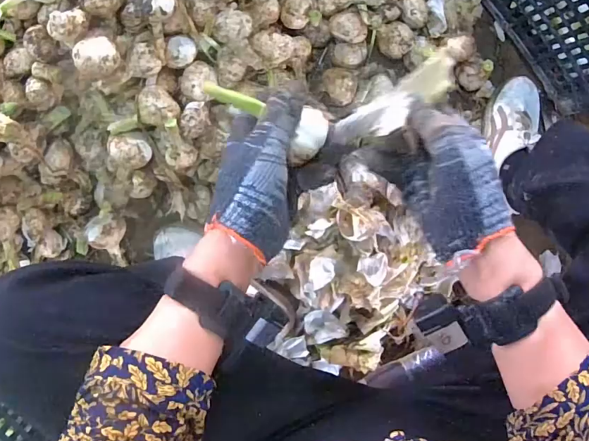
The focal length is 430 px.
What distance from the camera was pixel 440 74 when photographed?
0.985 ft

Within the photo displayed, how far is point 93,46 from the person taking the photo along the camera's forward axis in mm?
423

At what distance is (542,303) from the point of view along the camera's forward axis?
0.26m

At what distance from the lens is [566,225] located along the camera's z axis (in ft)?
1.33

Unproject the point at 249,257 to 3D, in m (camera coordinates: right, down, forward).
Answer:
(-0.031, 0.026, 0.303)

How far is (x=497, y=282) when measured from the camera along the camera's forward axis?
0.27m

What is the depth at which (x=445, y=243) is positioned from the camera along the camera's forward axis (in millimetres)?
290

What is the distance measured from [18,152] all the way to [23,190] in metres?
0.08

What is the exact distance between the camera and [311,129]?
32.0cm

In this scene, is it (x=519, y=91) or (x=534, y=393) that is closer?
(x=534, y=393)

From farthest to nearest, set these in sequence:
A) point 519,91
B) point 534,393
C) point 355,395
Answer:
point 519,91, point 355,395, point 534,393

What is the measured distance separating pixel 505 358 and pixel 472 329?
35 mm

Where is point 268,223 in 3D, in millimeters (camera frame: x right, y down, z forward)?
(-18, 2, 300)

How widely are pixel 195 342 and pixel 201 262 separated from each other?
0.06m

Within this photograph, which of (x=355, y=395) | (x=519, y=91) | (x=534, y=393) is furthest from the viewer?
(x=519, y=91)

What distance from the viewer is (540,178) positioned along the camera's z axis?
1.545 ft

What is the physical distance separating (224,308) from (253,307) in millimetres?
44

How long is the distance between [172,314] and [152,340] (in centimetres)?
2.4

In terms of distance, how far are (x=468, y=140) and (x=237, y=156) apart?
0.523 ft

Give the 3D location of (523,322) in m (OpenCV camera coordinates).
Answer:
(0.159, 0.068, 0.262)

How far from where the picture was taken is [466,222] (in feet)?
0.88
